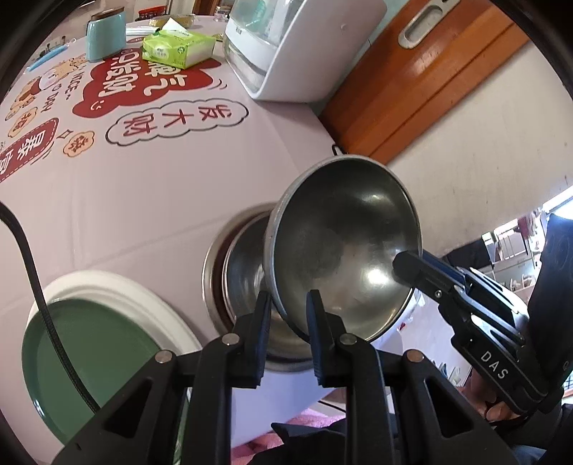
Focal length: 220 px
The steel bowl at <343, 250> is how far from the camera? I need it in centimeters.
15.4
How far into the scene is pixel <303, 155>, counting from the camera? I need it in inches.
12.5
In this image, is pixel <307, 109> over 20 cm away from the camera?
yes
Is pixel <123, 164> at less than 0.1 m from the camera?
no
